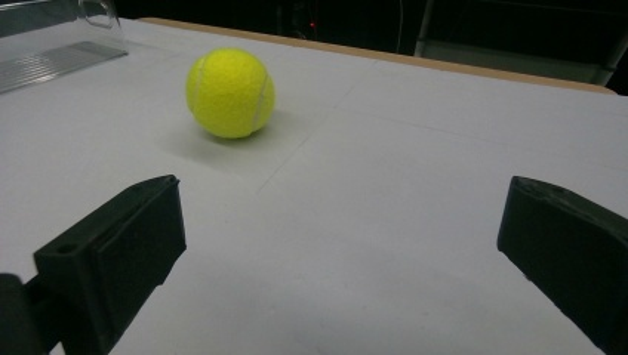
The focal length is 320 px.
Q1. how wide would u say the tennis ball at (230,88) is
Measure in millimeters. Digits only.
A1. 61

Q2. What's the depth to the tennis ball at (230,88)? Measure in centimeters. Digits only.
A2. 21.5

